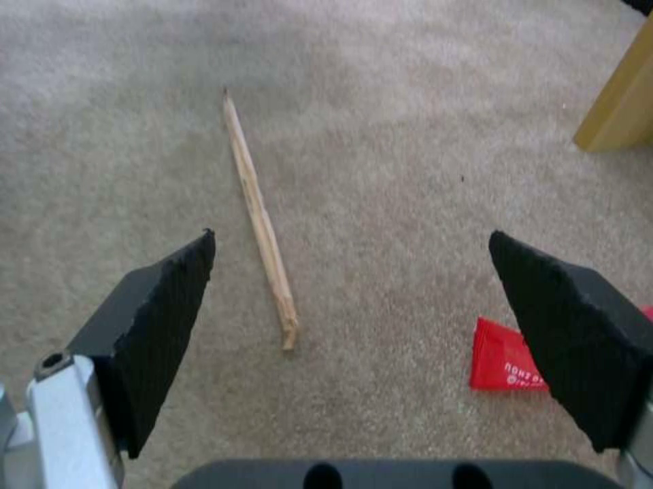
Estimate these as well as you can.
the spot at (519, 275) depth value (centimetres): 10.9
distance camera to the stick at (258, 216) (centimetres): 29.8
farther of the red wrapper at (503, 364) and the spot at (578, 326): red wrapper at (503, 364)
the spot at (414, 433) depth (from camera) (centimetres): 23.3
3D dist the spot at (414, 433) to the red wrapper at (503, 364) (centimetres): 8.0
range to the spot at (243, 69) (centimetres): 44.2
